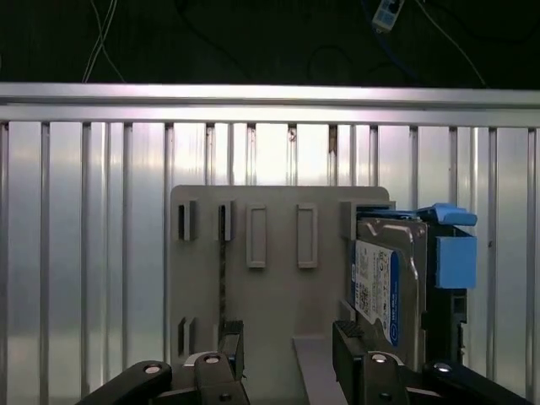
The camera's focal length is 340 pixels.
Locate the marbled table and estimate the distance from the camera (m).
I don't see any marbled table in this image.
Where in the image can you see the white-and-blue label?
(387, 288)
